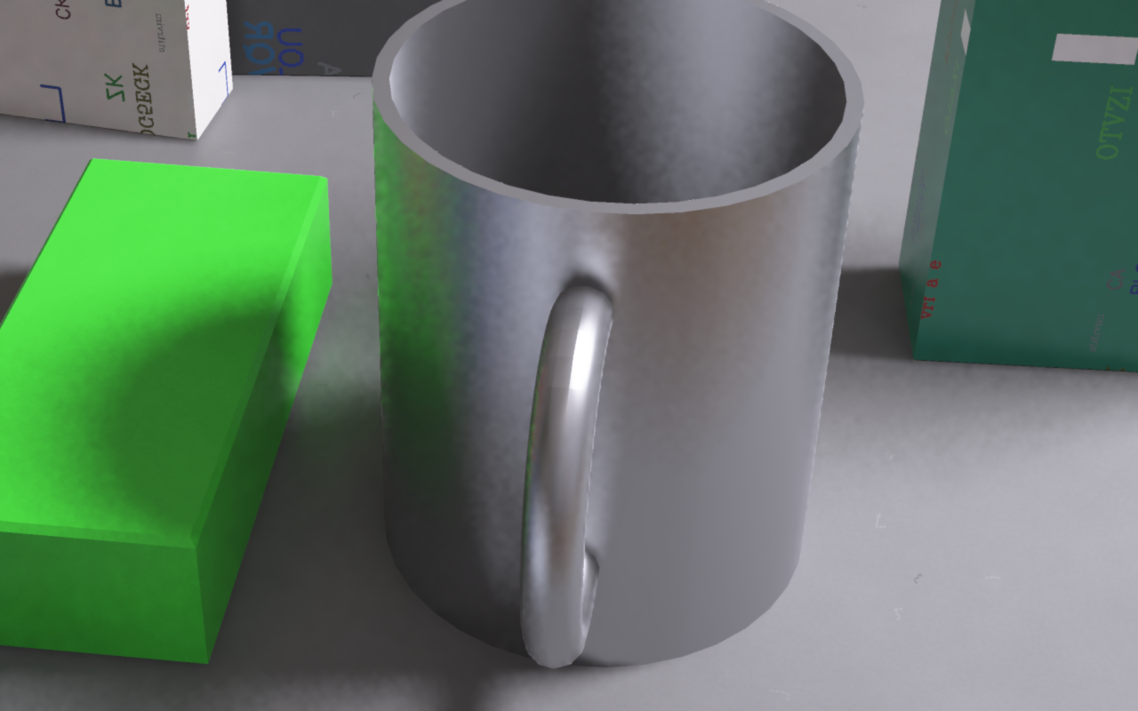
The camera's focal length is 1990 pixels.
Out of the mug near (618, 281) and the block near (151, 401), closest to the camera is the mug.
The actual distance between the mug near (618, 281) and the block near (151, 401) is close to 108 mm.
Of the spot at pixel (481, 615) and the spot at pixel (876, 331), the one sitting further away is the spot at pixel (876, 331).
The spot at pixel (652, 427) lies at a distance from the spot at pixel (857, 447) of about 99 mm.
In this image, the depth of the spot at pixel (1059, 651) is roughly 376 mm.
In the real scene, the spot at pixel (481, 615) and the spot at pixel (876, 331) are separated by 134 mm, point to point.
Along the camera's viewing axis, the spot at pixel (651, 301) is 319 mm out.
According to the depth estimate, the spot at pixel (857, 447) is 422 mm from the camera.
